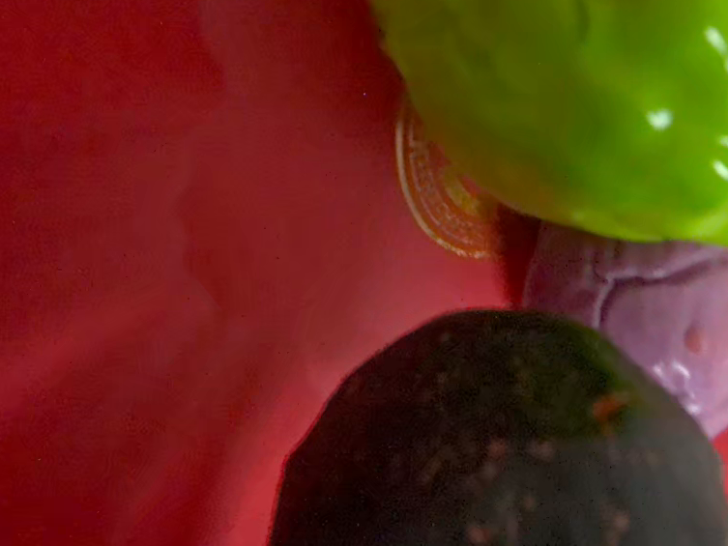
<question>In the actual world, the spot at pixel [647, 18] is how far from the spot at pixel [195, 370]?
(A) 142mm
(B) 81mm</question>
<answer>(B)</answer>
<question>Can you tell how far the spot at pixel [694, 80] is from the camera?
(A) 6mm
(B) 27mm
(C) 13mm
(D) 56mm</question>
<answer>(D)</answer>
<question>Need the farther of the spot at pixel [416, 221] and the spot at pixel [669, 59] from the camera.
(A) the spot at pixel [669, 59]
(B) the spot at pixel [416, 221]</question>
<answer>(B)</answer>
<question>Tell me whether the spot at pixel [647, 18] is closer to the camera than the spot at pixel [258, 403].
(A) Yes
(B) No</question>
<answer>(A)</answer>
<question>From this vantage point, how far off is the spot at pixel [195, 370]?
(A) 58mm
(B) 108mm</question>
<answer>(B)</answer>
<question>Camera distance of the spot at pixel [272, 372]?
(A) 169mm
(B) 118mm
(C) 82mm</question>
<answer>(B)</answer>
